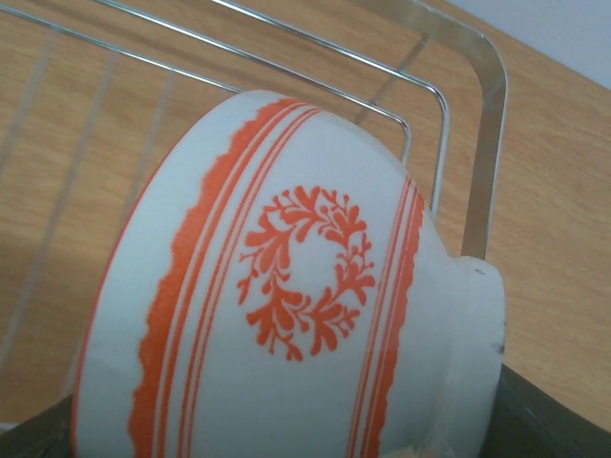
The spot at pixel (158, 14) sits 0.233 m from the camera.
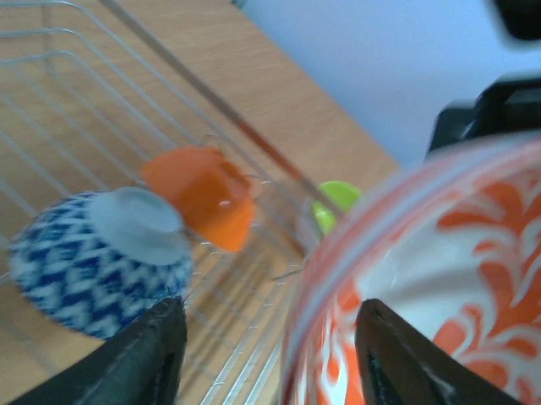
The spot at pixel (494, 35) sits 0.597 m from the camera.
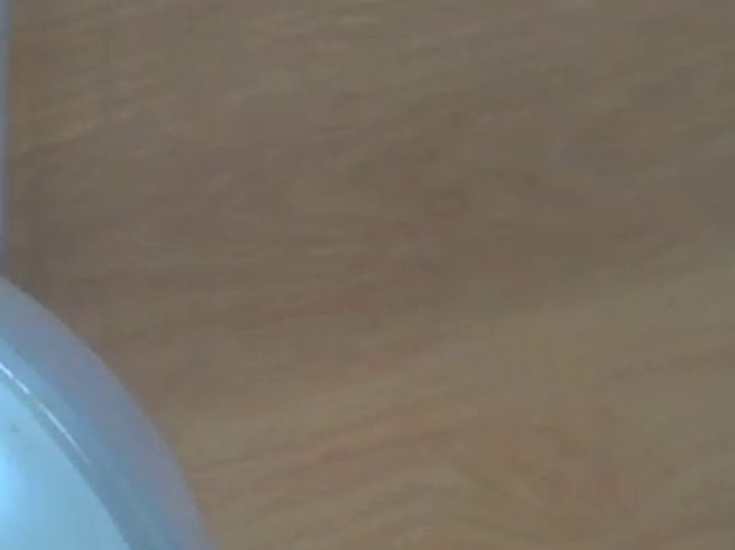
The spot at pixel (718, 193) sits 0.350 m from the camera.
